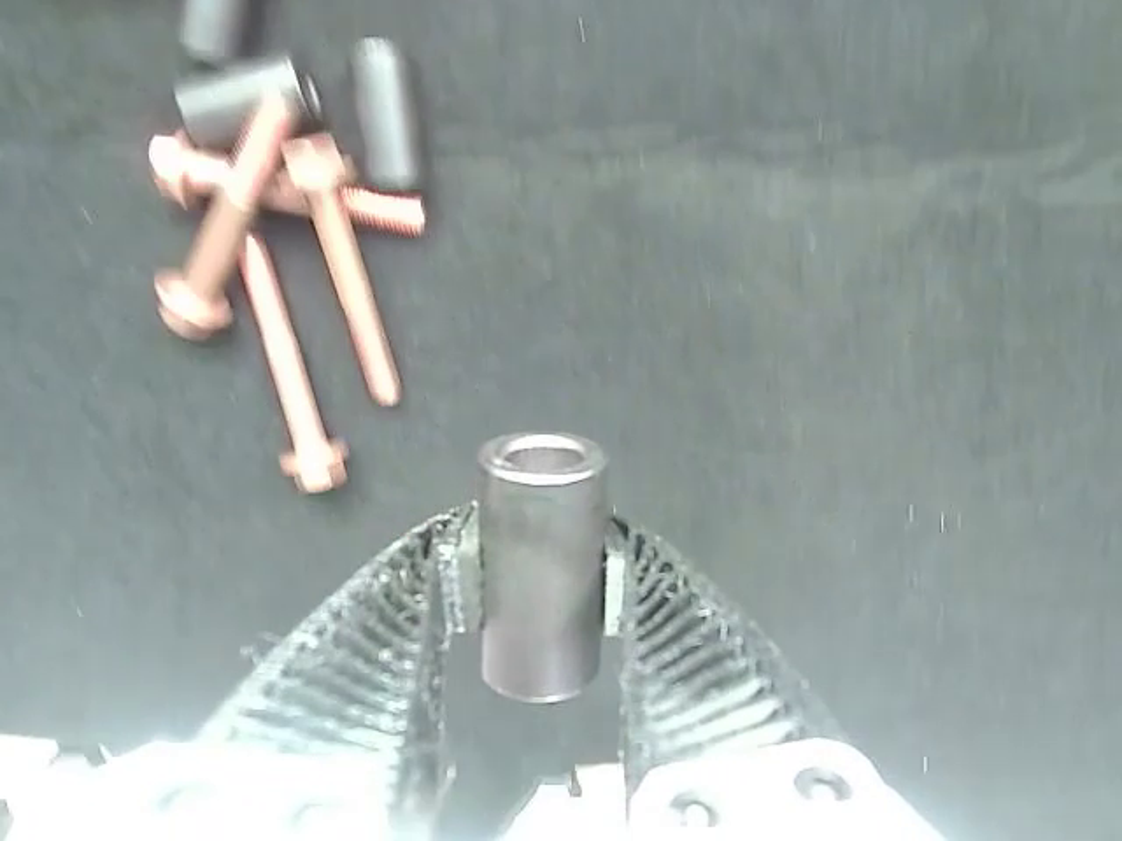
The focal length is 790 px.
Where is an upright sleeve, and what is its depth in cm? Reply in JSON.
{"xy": [542, 615], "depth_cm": 11.7}
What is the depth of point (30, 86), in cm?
23.7
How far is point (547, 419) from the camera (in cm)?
25.4
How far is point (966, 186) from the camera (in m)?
0.232
